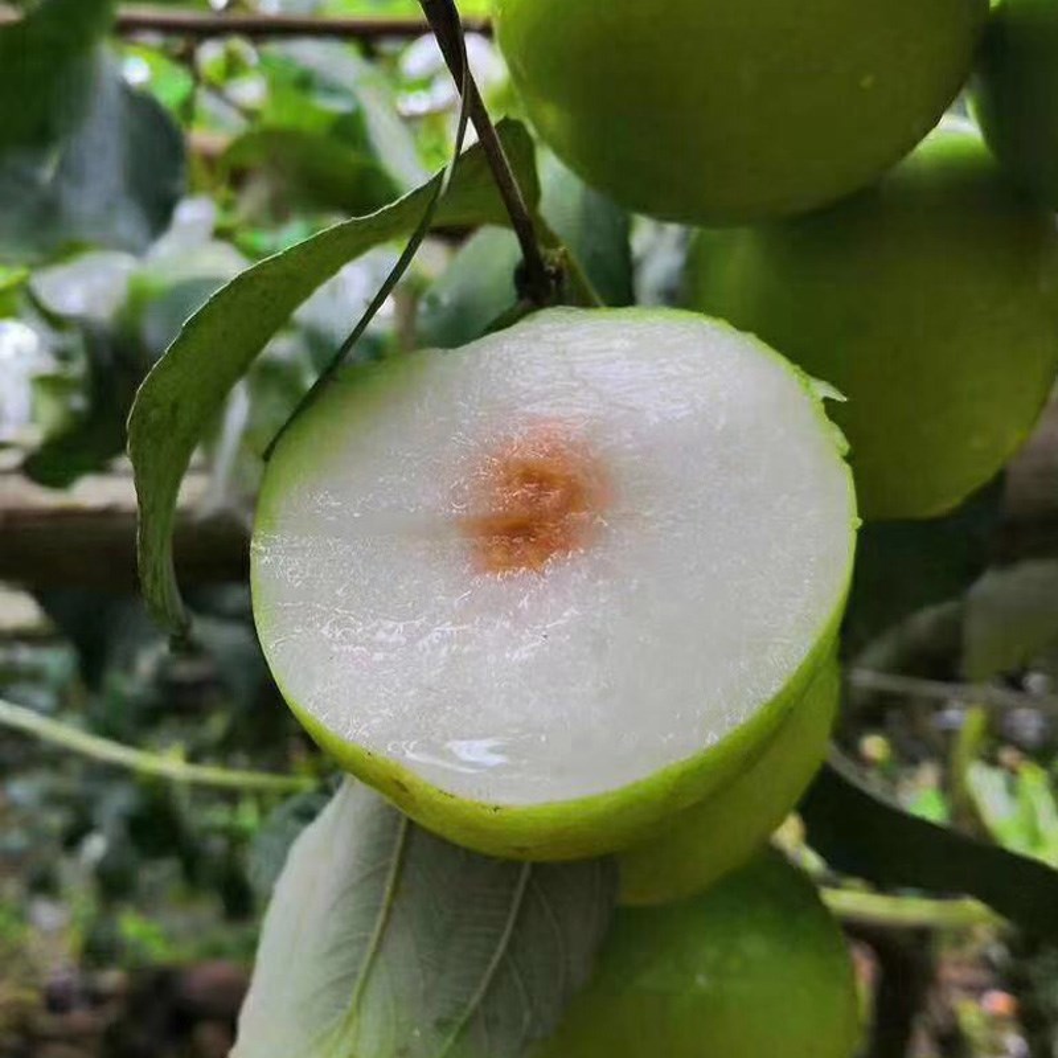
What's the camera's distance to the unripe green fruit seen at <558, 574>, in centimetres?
Approximately 16.4 centimetres.
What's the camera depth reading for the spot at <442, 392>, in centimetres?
Somewhere near 17.3 centimetres.
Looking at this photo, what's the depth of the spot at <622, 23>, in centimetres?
It's roughly 18.2 centimetres from the lens.
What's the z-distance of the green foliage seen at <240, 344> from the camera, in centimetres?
Roughly 17.6 centimetres from the viewpoint.
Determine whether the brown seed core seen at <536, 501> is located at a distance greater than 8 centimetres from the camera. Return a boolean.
True
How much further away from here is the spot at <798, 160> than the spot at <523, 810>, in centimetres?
Close to 4.4 centimetres.
